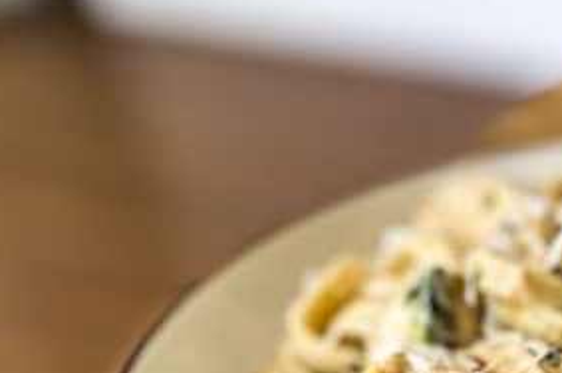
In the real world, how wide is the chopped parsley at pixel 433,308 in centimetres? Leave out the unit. 1.0
